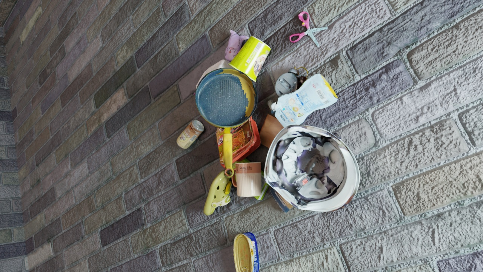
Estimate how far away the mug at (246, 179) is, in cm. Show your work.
Edge pixels: (248, 162), (248, 197)
True span across the line of sight ≈ 11.1 cm
Apparent span = 197 - 162 = 35 px
Focal length ≈ 350 px
Depth = focal length * true span / apparent span = 350 * 11.1 / 35 = 111.0 cm
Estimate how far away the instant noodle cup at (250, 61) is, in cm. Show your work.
Edge pixels: (263, 41), (242, 72)
True span across the line of sight ≈ 12.5 cm
Apparent span = sqrt((263 - 242)^2 + (72 - 41)^2) = 37 px
Depth = focal length * true span / apparent span = 350 * 12.5 / 37 = 118.2 cm
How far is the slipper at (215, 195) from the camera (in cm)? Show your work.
Edge pixels: (223, 170), (210, 214)
True span across the line of sight ≈ 16.4 cm
Apparent span = sqrt((223 - 210)^2 + (214 - 170)^2) = 46 px
Depth = focal length * true span / apparent span = 350 * 16.4 / 46 = 124.8 cm
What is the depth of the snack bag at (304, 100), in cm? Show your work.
Edge pixels: (276, 118), (329, 85)
True span across the line of sight ≈ 18.9 cm
Apparent span = sqrt((329 - 276)^2 + (118 - 85)^2) = 62 px
Depth = focal length * true span / apparent span = 350 * 18.9 / 62 = 106.7 cm
